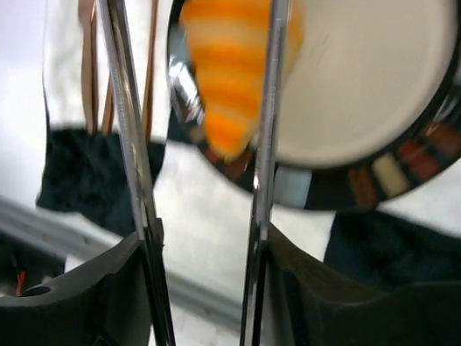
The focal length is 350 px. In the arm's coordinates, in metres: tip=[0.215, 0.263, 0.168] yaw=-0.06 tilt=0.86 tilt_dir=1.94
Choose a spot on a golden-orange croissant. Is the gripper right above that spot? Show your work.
Golden-orange croissant: pixel (225, 17)
Where the gripper would land: (282, 191)
Offset right in the image ≈ -0.023 m
Offset up in the image ≈ 0.110 m
Image right, in the arm's axes = (cos(yaw), sin(yaw)) = (cos(-0.06), sin(-0.06)) = (0.998, -0.060)
Image up, in the arm's axes = (-sin(yaw), cos(yaw)) = (0.060, 0.998)
Move = offset right × image right + offset up × image up = -0.023 × (0.998, -0.060) + 0.110 × (0.060, 0.998) = (-0.016, 0.111) m
Target = tip + move = (0.215, 0.263) + (-0.016, 0.111) = (0.199, 0.374) m
Length of the move = √((-0.016)² + 0.111²) = 0.112 m
Lined up (within 0.02 m)? 0.112 ≥ 0.02, so no
